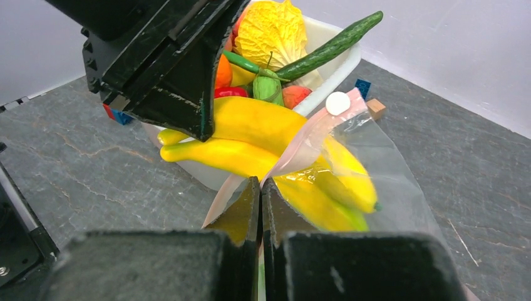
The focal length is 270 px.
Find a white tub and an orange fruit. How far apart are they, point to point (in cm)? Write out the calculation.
White tub: at (319, 28), depth ≈ 46.8 cm
Orange fruit: at (223, 74), depth ≈ 38.1 cm
Gap across the image ≈ 18.6 cm
Depth gap = 46.8 - 38.1 = 8.7 cm
Total distance = sqrt(gap across the image^2 + depth gap^2) = sqrt(18.6^2 + 8.7^2) = 20.5 cm
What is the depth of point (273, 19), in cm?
43.5
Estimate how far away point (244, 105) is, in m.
0.218
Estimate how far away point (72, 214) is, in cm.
38.1
